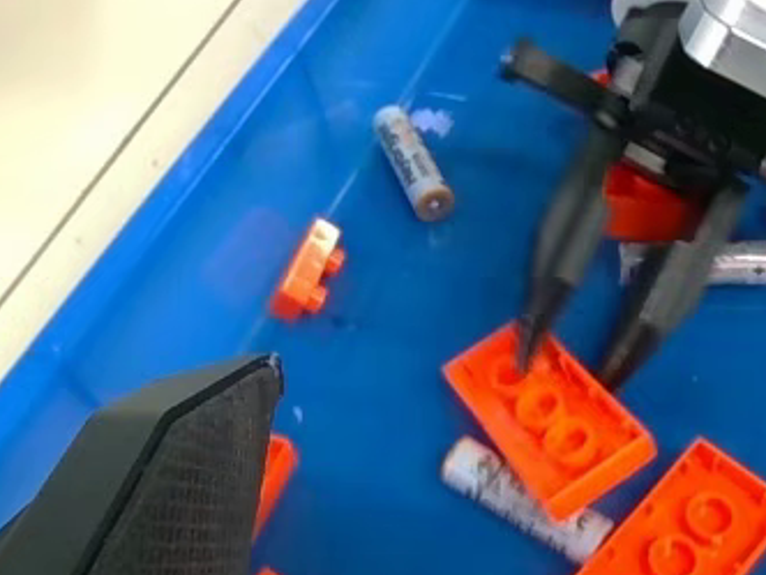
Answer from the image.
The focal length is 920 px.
how far away is the orange brick from the camera in this shot
Reply in plain English.

The distance from the camera to the orange brick is 0.243 metres.

Judging by the image, how wide do you think the orange brick is? Reply in plain English.

A gripper closing on the orange brick needs an opening of about 0.032 metres.

